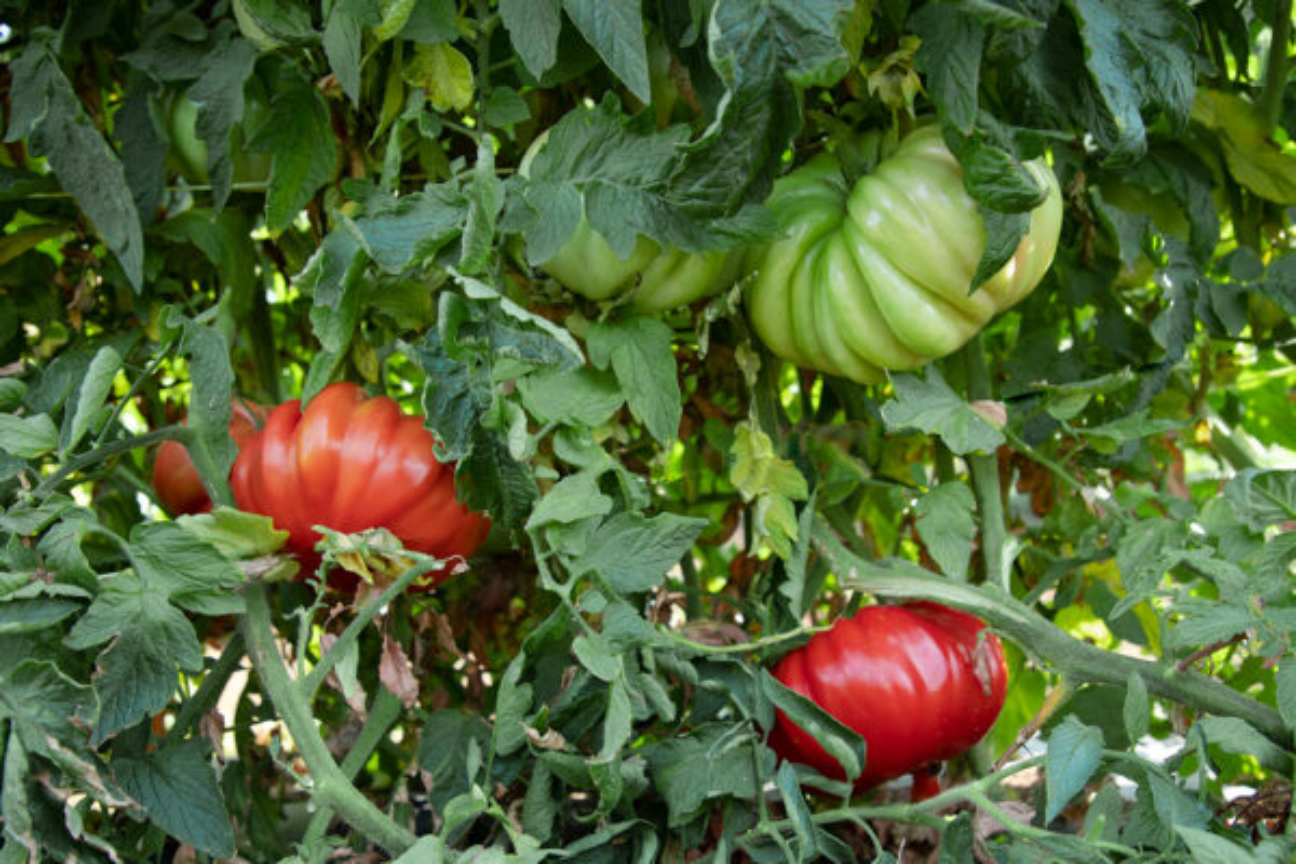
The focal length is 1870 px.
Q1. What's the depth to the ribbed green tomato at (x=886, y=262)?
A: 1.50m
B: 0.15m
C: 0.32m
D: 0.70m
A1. D

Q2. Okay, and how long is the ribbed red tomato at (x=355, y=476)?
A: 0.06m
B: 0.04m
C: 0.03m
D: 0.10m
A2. D

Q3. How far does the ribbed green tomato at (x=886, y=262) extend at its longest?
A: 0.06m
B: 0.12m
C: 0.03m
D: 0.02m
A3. B

